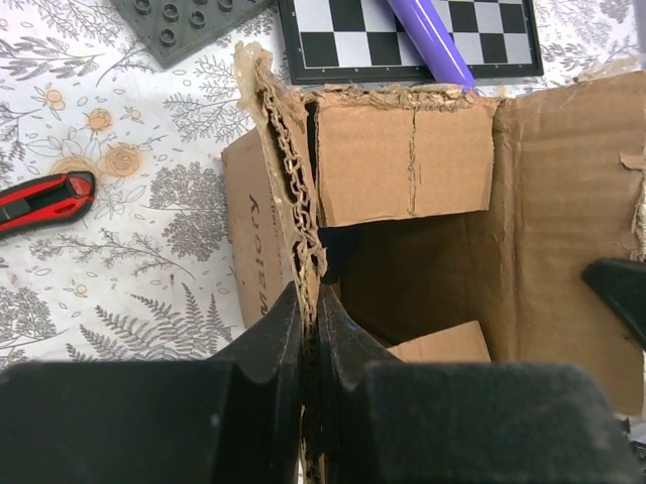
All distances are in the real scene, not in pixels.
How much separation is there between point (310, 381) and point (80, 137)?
0.328 metres

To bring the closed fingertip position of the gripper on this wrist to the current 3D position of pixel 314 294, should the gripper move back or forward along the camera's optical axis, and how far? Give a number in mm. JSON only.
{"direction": "back", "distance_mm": 36}

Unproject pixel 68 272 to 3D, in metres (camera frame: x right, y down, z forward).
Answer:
(-0.206, 0.023, 0.328)

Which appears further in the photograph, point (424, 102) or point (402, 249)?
point (402, 249)

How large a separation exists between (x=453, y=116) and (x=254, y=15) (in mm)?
287

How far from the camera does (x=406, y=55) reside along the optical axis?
41.2 cm

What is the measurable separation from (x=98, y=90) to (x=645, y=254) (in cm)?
39.5

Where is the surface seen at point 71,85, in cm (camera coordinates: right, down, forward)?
(-20.8, -13.7, 33.3)

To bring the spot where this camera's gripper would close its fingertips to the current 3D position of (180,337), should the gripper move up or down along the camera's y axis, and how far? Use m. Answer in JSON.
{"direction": "down", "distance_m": 0.064}

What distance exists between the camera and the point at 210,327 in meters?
0.361

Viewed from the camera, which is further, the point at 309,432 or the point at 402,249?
the point at 402,249

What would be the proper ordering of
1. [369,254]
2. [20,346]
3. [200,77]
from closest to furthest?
[369,254] → [20,346] → [200,77]

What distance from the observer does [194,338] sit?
1.170 feet

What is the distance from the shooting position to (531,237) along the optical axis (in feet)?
0.629

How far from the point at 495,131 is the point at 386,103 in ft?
0.213

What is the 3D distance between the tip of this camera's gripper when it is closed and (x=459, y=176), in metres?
0.095

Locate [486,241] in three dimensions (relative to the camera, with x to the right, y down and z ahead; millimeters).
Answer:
(90, -2, 208)

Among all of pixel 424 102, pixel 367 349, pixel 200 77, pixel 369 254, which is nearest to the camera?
pixel 367 349

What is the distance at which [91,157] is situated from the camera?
1.102ft

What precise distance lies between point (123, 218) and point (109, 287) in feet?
0.200

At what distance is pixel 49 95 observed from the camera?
328mm

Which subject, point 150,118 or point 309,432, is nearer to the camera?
point 309,432

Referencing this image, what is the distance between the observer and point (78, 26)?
1.103 ft

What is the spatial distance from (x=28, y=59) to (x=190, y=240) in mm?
197

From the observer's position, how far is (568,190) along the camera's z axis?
176 mm

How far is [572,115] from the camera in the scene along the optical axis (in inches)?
6.71

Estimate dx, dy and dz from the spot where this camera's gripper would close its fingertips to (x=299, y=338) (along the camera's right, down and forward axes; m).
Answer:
(-0.003, 0.006, -0.049)
